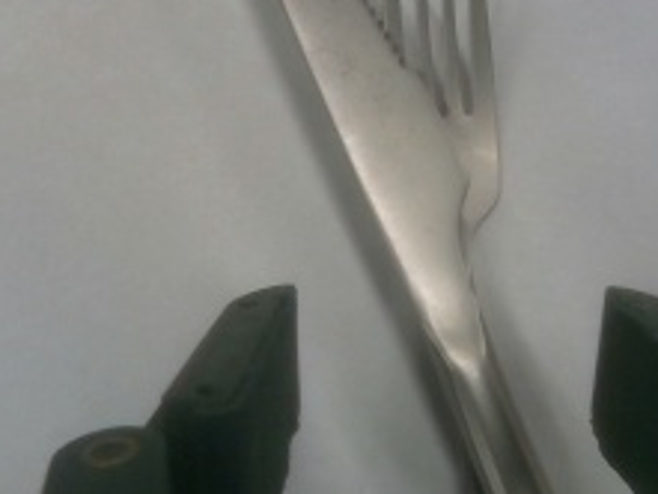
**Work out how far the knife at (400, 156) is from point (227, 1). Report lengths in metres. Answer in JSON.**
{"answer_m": 0.058}

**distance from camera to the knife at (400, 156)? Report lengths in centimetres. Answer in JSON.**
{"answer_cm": 13.6}

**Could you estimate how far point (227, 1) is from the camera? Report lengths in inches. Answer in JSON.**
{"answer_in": 6.2}

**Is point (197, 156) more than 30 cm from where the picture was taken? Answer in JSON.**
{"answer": false}

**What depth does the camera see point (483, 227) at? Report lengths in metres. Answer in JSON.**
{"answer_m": 0.136}

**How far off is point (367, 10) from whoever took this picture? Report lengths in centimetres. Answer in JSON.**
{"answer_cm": 14.7}

